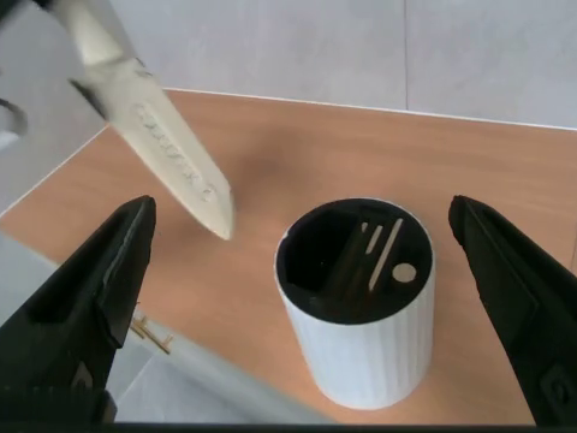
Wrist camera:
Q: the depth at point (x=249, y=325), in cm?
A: 57.3
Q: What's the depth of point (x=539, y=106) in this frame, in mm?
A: 672
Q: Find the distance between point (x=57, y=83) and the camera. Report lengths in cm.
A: 93.6
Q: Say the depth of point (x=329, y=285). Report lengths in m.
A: 0.359
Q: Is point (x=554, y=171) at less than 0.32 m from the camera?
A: nope
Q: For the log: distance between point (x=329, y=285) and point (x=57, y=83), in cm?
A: 92.5
